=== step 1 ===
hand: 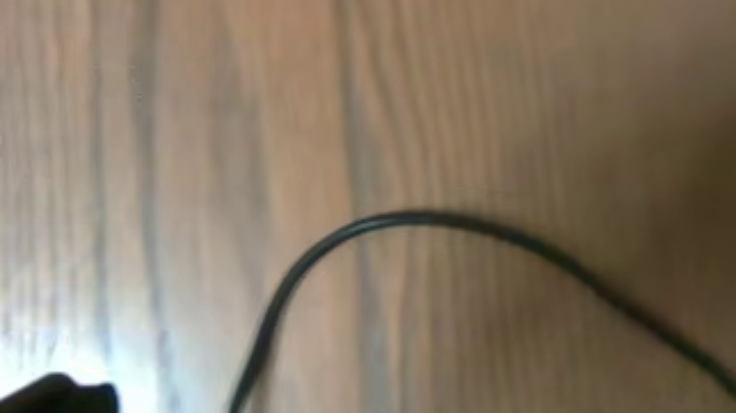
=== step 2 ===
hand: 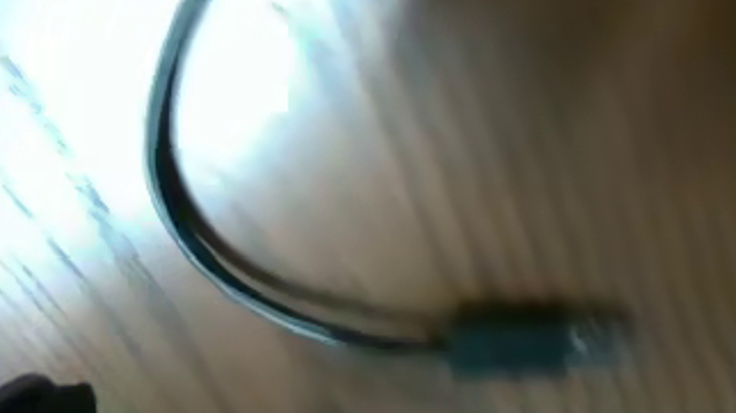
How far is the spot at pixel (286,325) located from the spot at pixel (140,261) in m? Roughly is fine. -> 0.04 meters
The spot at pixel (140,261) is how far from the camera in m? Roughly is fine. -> 0.19 meters
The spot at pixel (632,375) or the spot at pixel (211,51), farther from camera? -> The spot at pixel (632,375)
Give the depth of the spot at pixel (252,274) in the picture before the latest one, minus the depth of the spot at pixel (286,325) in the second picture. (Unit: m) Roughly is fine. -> 0.07 meters
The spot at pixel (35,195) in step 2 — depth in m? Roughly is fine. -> 0.18 meters
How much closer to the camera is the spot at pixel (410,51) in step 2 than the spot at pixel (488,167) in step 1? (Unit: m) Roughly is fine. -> 0.12 meters
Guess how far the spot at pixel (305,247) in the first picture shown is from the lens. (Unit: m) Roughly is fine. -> 0.26 meters
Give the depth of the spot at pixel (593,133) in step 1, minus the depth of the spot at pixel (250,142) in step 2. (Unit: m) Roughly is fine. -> 0.10 meters
